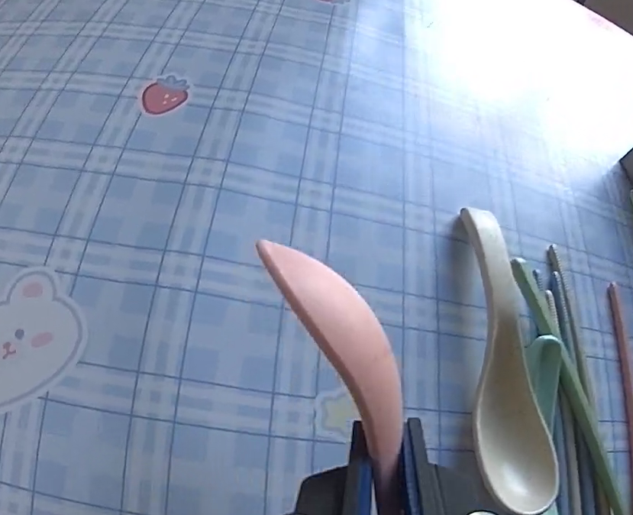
- which is deeper the spot at pixel [481, 291] or the spot at pixel [444, 392]
a) the spot at pixel [481, 291]
b) the spot at pixel [444, 392]
- a
- Taking the pink spoon at [341, 320] as the closer one, how much farther is the spot at pixel [143, 215]?
a) 96 mm
b) 48 mm
- a
- Can you tell how far the spot at pixel [281, 384] is from the camera?
a) 172 mm
b) 96 mm
c) 306 mm
d) 544 mm
- a
- The spot at pixel [379, 153] is how far from the camera?
a) 57 mm
b) 240 mm
c) 28 mm
d) 117 mm
- b
- How far is the spot at pixel [509, 9] from where the picture was taken?
a) 385 mm
b) 238 mm
- a
- Give me the range from the camera to the spot at pixel [396, 182].
a) 233 mm
b) 49 mm
c) 139 mm
d) 83 mm
- a
